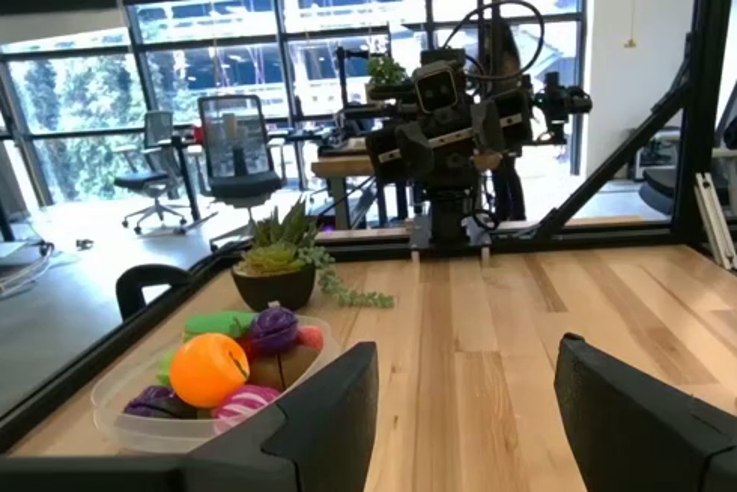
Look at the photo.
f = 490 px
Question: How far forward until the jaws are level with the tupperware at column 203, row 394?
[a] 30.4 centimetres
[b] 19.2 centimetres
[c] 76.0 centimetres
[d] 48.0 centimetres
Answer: b

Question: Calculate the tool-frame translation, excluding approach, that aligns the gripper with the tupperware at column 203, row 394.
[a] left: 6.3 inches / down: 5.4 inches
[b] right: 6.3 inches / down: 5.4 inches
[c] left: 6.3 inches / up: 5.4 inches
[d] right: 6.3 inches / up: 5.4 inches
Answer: a

